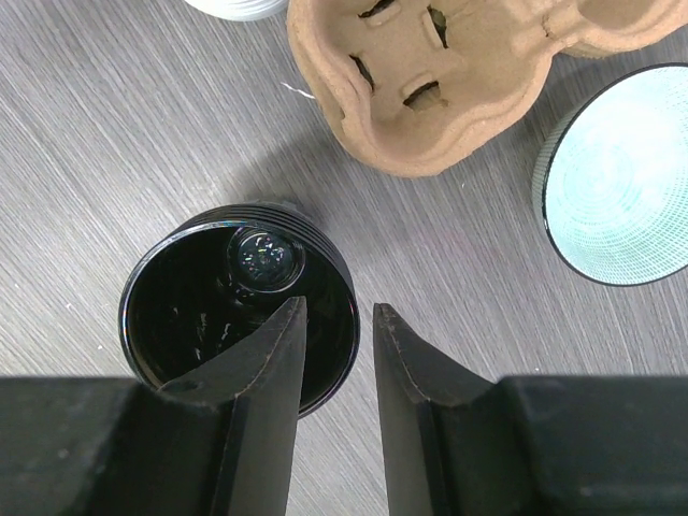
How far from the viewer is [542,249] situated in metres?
0.28

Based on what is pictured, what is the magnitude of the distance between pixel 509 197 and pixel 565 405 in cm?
25.8

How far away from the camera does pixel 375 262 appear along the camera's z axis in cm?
27.9

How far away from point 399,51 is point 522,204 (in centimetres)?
12.9

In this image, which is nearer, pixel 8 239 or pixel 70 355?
pixel 8 239

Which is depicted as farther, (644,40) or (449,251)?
(449,251)

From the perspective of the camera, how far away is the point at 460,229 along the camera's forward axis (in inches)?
10.84

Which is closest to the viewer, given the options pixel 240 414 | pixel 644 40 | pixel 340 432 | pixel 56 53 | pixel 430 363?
pixel 240 414

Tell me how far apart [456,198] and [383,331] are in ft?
0.59

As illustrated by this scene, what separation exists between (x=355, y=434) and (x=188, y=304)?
0.19 m

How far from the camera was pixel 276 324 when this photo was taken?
0.371 ft

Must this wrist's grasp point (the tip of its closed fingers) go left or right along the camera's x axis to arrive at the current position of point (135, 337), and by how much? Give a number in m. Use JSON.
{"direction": "left", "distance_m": 0.077}

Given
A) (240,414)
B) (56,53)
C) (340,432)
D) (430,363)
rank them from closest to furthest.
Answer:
1. (240,414)
2. (430,363)
3. (56,53)
4. (340,432)

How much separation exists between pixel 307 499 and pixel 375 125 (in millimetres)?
298

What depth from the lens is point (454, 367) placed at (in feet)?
0.28

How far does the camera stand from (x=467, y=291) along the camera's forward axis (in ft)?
0.95

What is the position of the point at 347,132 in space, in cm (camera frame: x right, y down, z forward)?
(0.1, -5.2, 17.7)

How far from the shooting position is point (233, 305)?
224mm

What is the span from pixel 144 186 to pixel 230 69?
0.283ft

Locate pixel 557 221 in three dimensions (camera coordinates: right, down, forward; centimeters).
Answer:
(12.0, -2.0, 23.8)

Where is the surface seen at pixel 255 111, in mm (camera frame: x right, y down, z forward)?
(-52, -85, 243)

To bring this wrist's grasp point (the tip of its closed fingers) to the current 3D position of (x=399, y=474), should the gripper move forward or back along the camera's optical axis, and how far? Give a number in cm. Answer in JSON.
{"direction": "back", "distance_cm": 7.4}

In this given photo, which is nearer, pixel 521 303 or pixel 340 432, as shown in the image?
pixel 521 303

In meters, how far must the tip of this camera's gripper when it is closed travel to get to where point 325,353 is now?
0.04

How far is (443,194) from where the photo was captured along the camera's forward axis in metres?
0.27

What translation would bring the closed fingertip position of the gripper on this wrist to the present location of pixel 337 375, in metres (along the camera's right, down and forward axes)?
(-0.001, 0.029, 0.019)

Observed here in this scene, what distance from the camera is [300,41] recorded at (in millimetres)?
161
